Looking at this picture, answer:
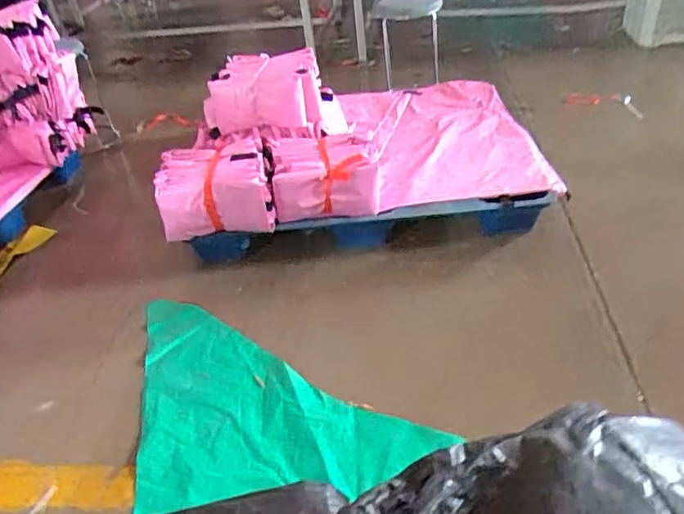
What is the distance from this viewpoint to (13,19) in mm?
2110

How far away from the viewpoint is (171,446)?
4.359ft

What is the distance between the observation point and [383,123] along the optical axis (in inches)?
89.00

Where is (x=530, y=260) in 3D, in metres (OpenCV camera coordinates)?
(0.561, 0.011, 1.699)

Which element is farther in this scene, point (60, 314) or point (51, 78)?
point (51, 78)

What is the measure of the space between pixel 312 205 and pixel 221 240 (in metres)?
0.35

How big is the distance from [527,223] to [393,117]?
0.79 m

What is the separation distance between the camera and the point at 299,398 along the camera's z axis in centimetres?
138.4

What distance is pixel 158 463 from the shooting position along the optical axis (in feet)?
4.24

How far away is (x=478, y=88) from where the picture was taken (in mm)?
2271

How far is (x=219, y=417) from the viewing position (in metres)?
1.38

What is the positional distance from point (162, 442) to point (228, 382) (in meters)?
0.21

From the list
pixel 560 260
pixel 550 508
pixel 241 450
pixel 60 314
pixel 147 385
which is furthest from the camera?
pixel 60 314

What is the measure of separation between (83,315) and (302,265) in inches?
29.48

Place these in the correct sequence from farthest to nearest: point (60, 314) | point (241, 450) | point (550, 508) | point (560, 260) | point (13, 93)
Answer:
point (13, 93)
point (60, 314)
point (560, 260)
point (241, 450)
point (550, 508)

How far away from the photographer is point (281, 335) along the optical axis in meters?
1.76

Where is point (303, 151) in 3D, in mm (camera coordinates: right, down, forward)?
(-118, -329, 1776)

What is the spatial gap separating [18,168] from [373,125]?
1388 millimetres

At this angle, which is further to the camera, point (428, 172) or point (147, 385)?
point (428, 172)

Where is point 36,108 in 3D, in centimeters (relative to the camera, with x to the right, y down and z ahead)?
(-117.1, -56.9, 218.9)

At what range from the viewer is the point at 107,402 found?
4.838ft

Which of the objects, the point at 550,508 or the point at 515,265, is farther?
the point at 515,265

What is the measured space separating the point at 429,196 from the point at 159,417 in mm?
973
